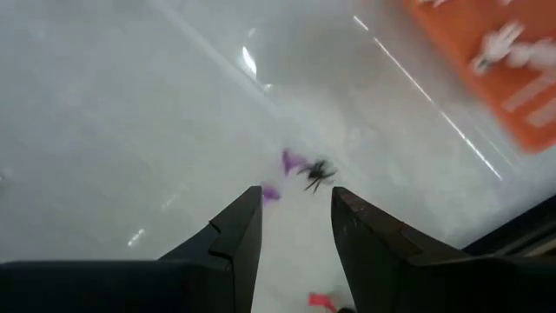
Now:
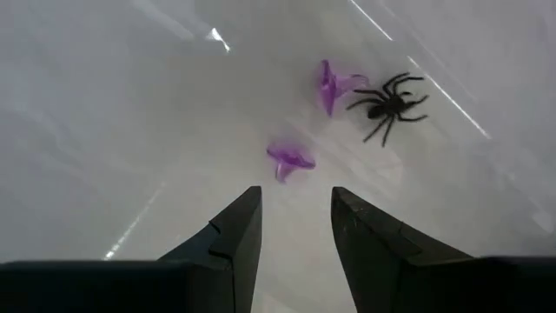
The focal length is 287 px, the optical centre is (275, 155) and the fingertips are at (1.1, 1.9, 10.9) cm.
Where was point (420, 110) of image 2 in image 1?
[333, 177]
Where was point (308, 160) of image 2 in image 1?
[277, 194]
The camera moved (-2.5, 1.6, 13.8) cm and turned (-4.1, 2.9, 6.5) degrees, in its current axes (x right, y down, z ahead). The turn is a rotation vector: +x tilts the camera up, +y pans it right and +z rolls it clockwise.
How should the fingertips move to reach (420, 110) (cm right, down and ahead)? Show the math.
Match in image 1: (333, 177)
Lens distortion: small
With the camera's turn undone = (333, 177) rotated by (4.1, -2.9, -6.5) degrees = (319, 151)
Shift in x = 319 - 420 = -101 px
Pixels from centre = 319 - 275 = 44 px
Depth = (focal length * move right - pixels from centre * move ahead) / shift = (287 * (-2.5) - 44 * 13.8) / (-101) = (-717.5 - 607.2) / (-101) = -1324.7 / (-101) = 13.1 cm
Right of the camera = (x - centre x) * depth / focal length = (420 - 275) * 13.1 / 287 = 6.6 cm
Down from the camera = (y - centre y) * depth / focal length = (110 - 155) * 13.1 / 287 = -2.1 cm
From the fingertips = (right, down, depth) - fingertips = (6.6, -2.1, 13.1) - (1.1, 1.9, 10.9) = (5.5, -4.0, 2.2) cm
Between the fingers? no
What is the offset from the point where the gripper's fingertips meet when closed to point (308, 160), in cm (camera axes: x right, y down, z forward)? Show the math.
Match in image 1: (277, 194)
Lens distortion: small
With the camera's turn undone = (277, 194) rotated by (4.1, -2.9, -6.5) degrees = (266, 174)
Shift in x = 266 - 308 = -42 px
Pixels from centre = 266 - 275 = -9 px
Depth = (focal length * move right - pixels from centre * move ahead) / shift = (287 * (-2.5) - (-9) * 13.8) / (-42) = (-717.5 - (-124.2)) / (-42) = -593.3 / (-42) = 14.1 cm
Right of the camera = (x - centre x) * depth / focal length = (308 - 275) * 14.1 / 287 = 1.6 cm
Down from the camera = (y - centre y) * depth / focal length = (160 - 155) * 14.1 / 287 = 0.2 cm
From the fingertips = (right, down, depth) - fingertips = (1.6, 0.2, 14.1) - (1.1, 1.9, 10.9) = (0.5, -1.7, 3.2) cm
Between the fingers? no
